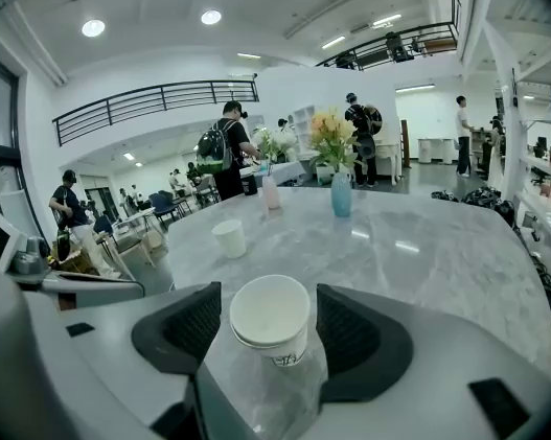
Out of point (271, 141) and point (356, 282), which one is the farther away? Point (271, 141).
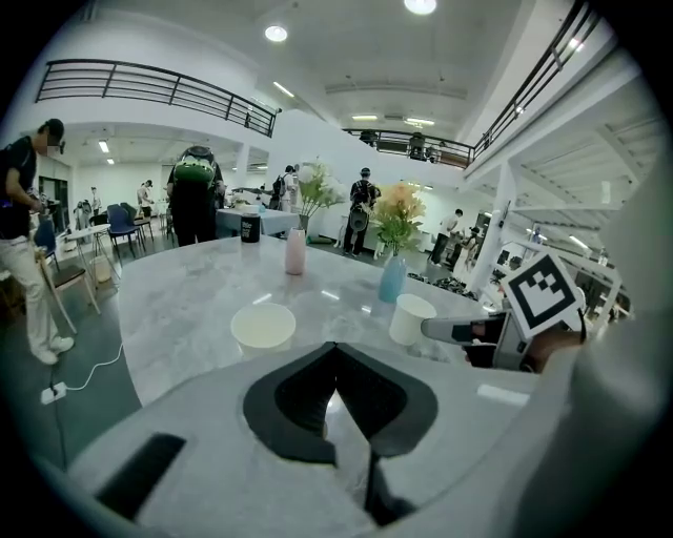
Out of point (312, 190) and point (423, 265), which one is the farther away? Point (423, 265).
